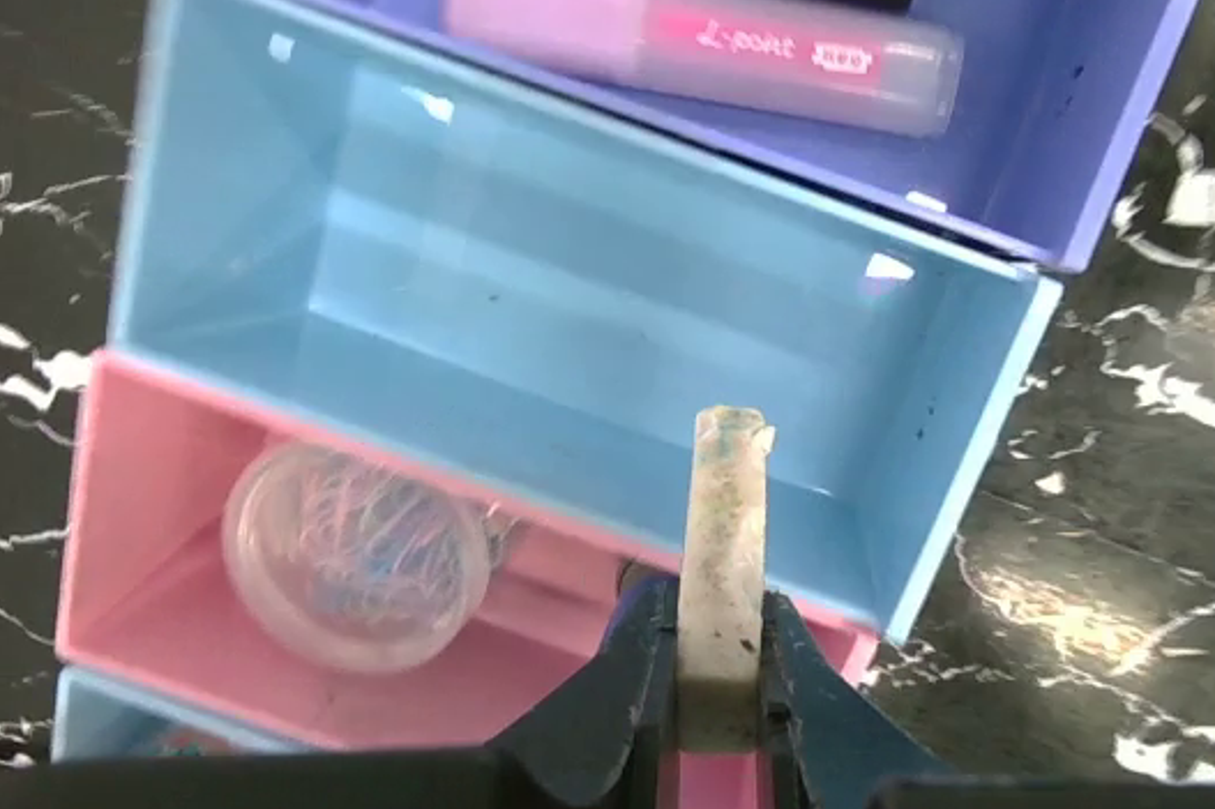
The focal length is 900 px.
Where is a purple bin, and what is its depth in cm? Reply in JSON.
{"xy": [1068, 17], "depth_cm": 20.0}
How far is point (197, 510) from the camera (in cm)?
22.3
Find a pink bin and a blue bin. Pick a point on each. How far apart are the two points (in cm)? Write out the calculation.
Pink bin: at (151, 616), depth ≈ 21.3 cm
Blue bin: at (388, 243), depth ≈ 23.3 cm
Gap in the image plane ≈ 10.7 cm
Depth gap = 23.3 − 21.3 = 2.0 cm
Distance = √(gap in the image plane² + depth gap²) = √(10.7² + 2.0²) = 10.9 cm
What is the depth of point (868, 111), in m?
0.20
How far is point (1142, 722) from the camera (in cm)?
26.6
